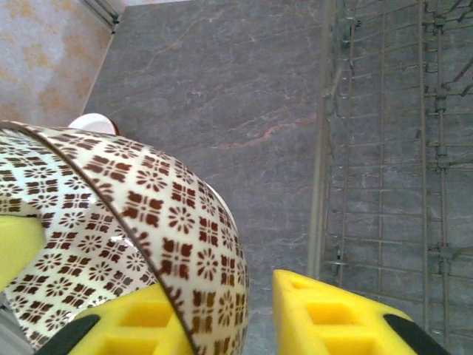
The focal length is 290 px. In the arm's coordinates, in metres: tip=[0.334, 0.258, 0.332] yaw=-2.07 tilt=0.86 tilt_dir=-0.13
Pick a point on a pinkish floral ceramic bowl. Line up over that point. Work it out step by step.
Pinkish floral ceramic bowl: at (130, 221)
Where the gripper would land: (240, 283)
Error right in the picture ≈ -0.002 m
Error up in the picture ≈ 0.012 m
Picture right, in the arm's axes = (cos(yaw), sin(yaw)) = (cos(-2.07), sin(-2.07)) = (-0.479, -0.878)
Picture up, in the arm's axes = (-sin(yaw), cos(yaw)) = (0.878, -0.479)
Move = error right × picture right + error up × picture up = -0.002 × (-0.479, -0.878) + 0.012 × (0.878, -0.479) = (0.011, -0.004) m
New position = tip + move = (0.334, 0.258) + (0.011, -0.004) = (0.345, 0.254) m
Length of the move = √(0.011² + (-0.004)²) = 0.012 m
Already lined up (within 0.02 m)? 0.012 < 0.02, so yes
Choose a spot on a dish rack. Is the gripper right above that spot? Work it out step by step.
Dish rack: at (392, 234)
Where the gripper would land: (240, 283)
Error right in the picture ≈ 0.072 m
Error up in the picture ≈ 0.048 m
Picture right, in the arm's axes = (cos(yaw), sin(yaw)) = (cos(-2.07), sin(-2.07)) = (-0.479, -0.878)
Picture up, in the arm's axes = (-sin(yaw), cos(yaw)) = (0.878, -0.479)
Move = error right × picture right + error up × picture up = 0.072 × (-0.479, -0.878) + 0.048 × (0.878, -0.479) = (0.008, -0.086) m
New position = tip + move = (0.334, 0.258) + (0.008, -0.086) = (0.342, 0.172) m
Length of the move = √(0.008² + (-0.086)²) = 0.086 m
Lined up (within 0.02 m)? 0.086 ≥ 0.02, so no
